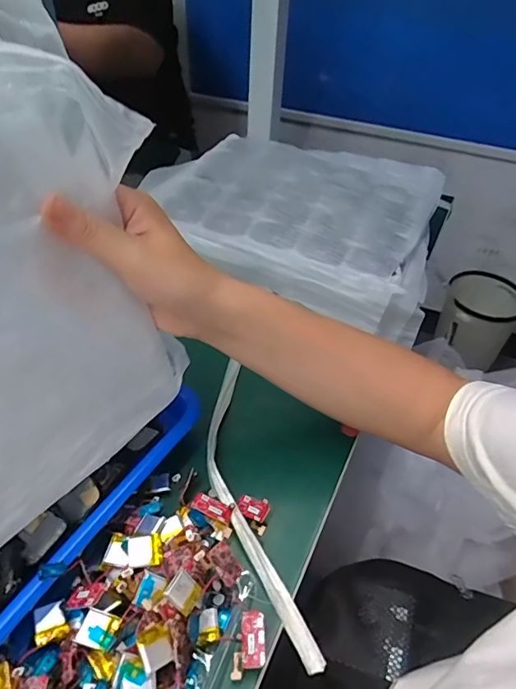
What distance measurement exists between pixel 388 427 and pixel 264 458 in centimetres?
11.3

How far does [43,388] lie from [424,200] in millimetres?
441

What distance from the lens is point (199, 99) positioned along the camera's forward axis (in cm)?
120.6

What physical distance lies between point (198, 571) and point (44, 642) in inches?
3.80

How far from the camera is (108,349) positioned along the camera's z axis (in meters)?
0.302

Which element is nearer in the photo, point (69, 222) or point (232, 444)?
point (69, 222)

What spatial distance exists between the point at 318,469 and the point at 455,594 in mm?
178

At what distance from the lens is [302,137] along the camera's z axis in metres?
1.147

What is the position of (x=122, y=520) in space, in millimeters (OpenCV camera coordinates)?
(-96, 125, 338)

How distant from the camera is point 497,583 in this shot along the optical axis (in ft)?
2.260

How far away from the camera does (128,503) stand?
1.143 feet

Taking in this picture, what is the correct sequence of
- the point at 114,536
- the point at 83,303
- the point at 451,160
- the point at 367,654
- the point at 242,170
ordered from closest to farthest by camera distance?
the point at 83,303 < the point at 114,536 < the point at 367,654 < the point at 242,170 < the point at 451,160

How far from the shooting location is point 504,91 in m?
0.847

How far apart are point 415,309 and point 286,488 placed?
0.214 metres

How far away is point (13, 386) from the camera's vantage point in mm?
265

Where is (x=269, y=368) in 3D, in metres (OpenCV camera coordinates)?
(0.009, 0.018, 0.345)

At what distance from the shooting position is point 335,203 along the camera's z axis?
0.531 meters

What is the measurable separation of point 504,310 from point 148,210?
1.106 meters

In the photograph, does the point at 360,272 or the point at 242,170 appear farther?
the point at 242,170

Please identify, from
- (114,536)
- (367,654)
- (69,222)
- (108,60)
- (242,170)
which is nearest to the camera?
(69,222)

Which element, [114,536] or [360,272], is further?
[360,272]

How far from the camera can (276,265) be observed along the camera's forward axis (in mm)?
475

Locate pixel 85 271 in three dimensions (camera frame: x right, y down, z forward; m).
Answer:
(-0.101, -0.042, 0.277)
